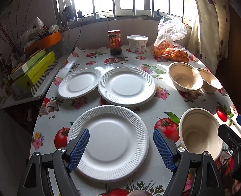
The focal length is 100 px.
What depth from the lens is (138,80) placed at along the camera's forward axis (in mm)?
318

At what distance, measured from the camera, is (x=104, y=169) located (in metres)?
0.148

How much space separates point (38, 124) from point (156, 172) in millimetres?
342

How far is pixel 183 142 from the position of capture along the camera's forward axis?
13.1 cm

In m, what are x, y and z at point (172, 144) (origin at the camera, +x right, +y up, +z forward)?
(0.049, -0.043, 0.075)

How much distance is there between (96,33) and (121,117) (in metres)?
0.653

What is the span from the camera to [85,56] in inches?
20.91

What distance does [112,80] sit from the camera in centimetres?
31.7

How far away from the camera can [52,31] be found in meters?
0.421

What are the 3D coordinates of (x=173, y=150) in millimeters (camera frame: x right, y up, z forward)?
(46, -44, 66)

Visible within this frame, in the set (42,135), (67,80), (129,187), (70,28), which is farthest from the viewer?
(70,28)

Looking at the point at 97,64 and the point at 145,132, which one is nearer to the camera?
the point at 145,132

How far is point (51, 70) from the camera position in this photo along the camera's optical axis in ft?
1.576

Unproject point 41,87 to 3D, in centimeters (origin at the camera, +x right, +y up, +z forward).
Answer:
(-39.4, 5.7, 37.1)

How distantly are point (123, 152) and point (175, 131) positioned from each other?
4.99 inches

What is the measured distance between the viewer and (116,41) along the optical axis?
17.32 inches

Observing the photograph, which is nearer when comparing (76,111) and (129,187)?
(129,187)

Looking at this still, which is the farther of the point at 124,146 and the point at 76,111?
the point at 76,111

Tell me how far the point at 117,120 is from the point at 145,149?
0.307 ft

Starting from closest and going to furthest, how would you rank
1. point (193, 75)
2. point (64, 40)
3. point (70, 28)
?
point (193, 75) → point (70, 28) → point (64, 40)

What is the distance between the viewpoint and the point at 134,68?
0.345 m

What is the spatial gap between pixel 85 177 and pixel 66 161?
12.1 cm

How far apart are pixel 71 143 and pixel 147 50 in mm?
603
